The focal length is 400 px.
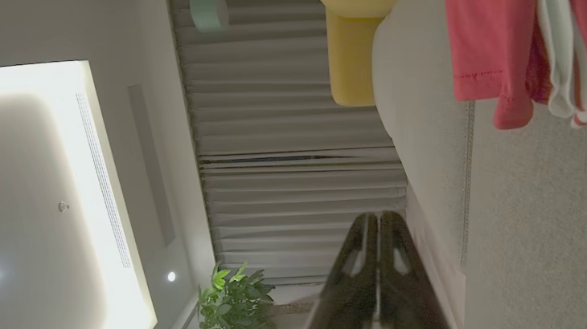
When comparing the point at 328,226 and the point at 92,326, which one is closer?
the point at 92,326

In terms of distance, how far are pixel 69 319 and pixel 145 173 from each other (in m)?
1.323

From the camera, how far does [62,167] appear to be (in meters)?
3.084

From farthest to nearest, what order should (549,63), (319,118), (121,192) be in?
(319,118) → (121,192) → (549,63)

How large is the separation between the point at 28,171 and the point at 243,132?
1.715 meters

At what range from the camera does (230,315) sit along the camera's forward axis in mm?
3498

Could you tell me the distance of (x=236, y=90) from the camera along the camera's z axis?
12.793 feet

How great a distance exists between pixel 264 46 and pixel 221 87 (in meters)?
0.552

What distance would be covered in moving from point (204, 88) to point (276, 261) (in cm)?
190.9

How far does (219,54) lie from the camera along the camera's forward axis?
383.2 centimetres

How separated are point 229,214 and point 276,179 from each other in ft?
2.106

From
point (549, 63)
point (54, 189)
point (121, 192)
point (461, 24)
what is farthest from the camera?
point (121, 192)

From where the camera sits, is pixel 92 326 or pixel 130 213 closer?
pixel 92 326

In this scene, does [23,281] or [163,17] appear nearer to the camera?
[23,281]

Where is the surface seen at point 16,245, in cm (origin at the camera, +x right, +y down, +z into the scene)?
(-164.7, 49.5, 268.1)

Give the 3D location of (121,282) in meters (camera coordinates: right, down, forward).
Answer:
(-1.413, 0.989, 3.562)

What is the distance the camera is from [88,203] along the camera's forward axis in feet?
10.852

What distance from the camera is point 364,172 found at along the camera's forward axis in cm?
393.8

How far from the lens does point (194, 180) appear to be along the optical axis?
13.676 ft

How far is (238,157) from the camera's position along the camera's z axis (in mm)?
4092

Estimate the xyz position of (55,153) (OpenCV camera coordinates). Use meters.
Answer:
(-1.586, -0.064, 3.037)

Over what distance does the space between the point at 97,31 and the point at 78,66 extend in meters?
0.386

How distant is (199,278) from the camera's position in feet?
14.853
